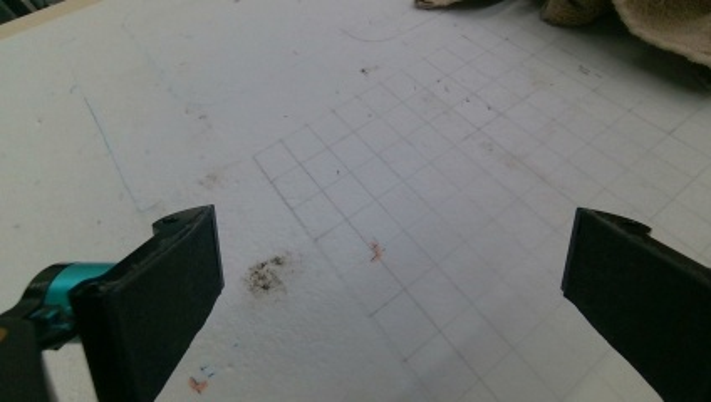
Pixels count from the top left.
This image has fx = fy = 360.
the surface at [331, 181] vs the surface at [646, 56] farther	the surface at [646, 56]
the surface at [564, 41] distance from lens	0.254 meters
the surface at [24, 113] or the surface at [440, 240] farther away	the surface at [24, 113]
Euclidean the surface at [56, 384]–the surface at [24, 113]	0.207 meters
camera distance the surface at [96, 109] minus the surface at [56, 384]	0.101 meters
